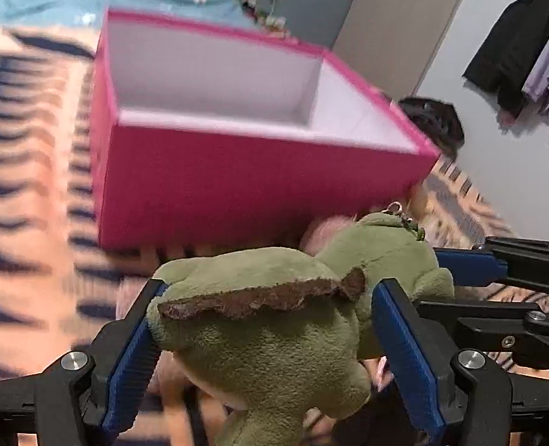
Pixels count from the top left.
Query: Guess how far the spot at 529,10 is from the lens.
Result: roughly 117.2 centimetres
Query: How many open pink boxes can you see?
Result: Just one
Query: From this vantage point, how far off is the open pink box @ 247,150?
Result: roughly 23.2 centimetres
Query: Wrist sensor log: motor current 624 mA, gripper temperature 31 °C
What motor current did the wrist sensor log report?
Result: 624 mA
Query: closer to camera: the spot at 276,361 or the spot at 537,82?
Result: the spot at 276,361
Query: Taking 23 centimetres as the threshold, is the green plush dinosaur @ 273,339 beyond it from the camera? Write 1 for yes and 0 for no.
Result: 0
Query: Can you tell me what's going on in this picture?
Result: A gripper with blue-lined fingers is around a green plush toy in front of an open pink box with a white interior, on a striped animal-print cloth.
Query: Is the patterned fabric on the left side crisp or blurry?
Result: Somewhat blurry
